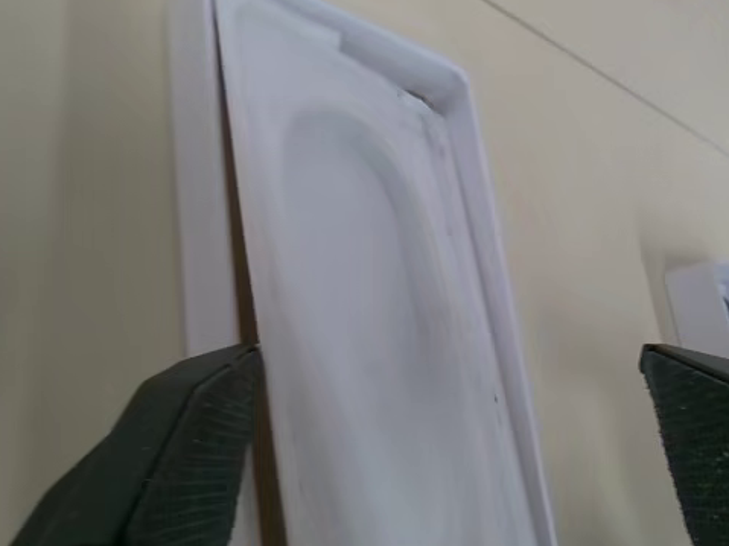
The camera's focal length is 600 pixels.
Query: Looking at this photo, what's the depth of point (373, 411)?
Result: about 13.9 centimetres
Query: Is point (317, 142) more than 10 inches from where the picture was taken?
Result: no
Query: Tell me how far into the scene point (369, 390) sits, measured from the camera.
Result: about 14.1 centimetres
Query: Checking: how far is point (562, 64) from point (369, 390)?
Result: about 23.1 centimetres
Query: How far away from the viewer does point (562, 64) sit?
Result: about 30.2 centimetres
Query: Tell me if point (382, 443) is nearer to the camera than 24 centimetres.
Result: yes
